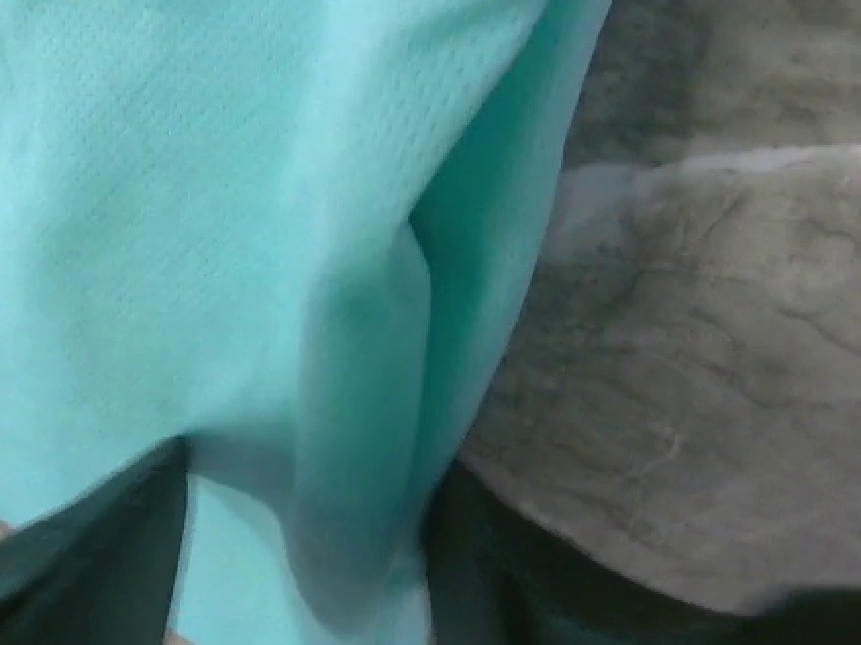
how far do the fingers have to go forward to get to the cloth at (71,179)
2.1 cm.
Sideways adjustment for the cloth at (71,179)?
3.7 cm left.
